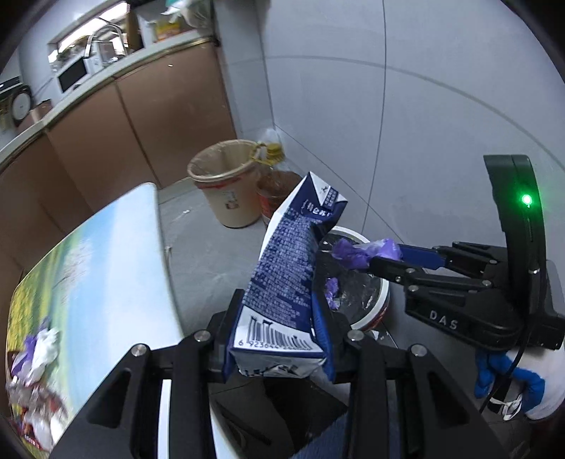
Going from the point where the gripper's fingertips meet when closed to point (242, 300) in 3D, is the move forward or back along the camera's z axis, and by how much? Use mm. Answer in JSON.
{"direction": "back", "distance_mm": 35}

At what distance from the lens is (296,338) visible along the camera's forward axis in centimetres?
8.2

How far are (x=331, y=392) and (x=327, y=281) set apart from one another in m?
0.314

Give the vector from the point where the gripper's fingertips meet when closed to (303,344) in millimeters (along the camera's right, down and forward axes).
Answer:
(9, 7, -53)

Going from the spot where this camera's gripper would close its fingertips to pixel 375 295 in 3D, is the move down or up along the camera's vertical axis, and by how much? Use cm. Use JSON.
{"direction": "down", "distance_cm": 7.7}

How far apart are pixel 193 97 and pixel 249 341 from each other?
39.87 inches

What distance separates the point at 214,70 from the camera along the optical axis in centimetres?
69.8

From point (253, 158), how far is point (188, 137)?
0.522m

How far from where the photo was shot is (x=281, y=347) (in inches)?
2.92

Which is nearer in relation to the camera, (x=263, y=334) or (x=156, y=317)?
(x=263, y=334)

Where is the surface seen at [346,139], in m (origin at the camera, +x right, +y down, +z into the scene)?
(0.148, -0.219, 0.434)

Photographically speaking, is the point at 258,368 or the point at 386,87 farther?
the point at 386,87

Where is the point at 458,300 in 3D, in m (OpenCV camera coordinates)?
(0.103, 0.036, 0.090)

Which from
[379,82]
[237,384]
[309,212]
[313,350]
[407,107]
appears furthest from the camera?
[237,384]

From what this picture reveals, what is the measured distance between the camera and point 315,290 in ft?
0.362

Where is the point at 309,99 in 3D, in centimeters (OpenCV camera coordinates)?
(7.8, -37.0, 49.1)

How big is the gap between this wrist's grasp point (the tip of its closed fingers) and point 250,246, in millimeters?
688

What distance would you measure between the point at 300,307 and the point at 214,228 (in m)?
0.848

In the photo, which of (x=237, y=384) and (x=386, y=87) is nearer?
(x=386, y=87)

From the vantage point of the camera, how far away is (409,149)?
0.280 m

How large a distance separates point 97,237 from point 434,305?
1.381 ft

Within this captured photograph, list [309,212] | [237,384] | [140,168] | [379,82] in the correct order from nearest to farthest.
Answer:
1. [309,212]
2. [379,82]
3. [237,384]
4. [140,168]

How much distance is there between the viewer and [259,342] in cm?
7.5

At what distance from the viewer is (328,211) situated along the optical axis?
0.141 m

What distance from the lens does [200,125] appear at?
33.98 inches

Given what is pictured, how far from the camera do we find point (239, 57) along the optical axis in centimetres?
57.4

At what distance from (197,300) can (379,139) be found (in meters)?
0.703
